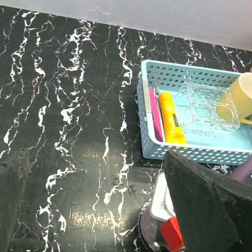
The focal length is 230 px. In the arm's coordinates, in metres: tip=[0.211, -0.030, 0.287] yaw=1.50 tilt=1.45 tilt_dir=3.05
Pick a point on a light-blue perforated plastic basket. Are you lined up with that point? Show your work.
Light-blue perforated plastic basket: pixel (206, 154)
Where the gripper would land if lowered vertically: (71, 226)
Offset right in the picture ≈ 0.247 m
Offset up in the picture ≈ 0.126 m
Picture right, in the arm's axes = (cos(yaw), sin(yaw)) = (cos(1.50), sin(1.50)) = (0.071, 0.997)
Picture up, in the arm's axes = (-sin(yaw), cos(yaw)) = (-0.997, 0.071)
Move = offset right · picture right + offset up · picture up = 0.247 · (0.071, 0.997) + 0.126 · (-0.997, 0.071) = (-0.108, 0.255) m
Target = tip + move = (0.211, -0.030) + (-0.108, 0.255) = (0.103, 0.225) m
Distance to move = √((-0.108)² + 0.255²) = 0.277 m
Lined up (within 0.02 m)? 0.277 ≥ 0.02, so no
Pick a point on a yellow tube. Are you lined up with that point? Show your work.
Yellow tube: pixel (172, 118)
Where the gripper would land if lowered vertically: (71, 226)
Offset right in the picture ≈ 0.203 m
Offset up in the picture ≈ 0.220 m
Picture right, in the arm's axes = (cos(yaw), sin(yaw)) = (cos(1.50), sin(1.50)) = (0.071, 0.997)
Picture up, in the arm's axes = (-sin(yaw), cos(yaw)) = (-0.997, 0.071)
Move = offset right · picture right + offset up · picture up = 0.203 · (0.071, 0.997) + 0.220 · (-0.997, 0.071) = (-0.205, 0.218) m
Target = tip + move = (0.211, -0.030) + (-0.205, 0.218) = (0.006, 0.188) m
Distance to move = √((-0.205)² + 0.218²) = 0.299 m
Lined up (within 0.02 m)? 0.299 ≥ 0.02, so no
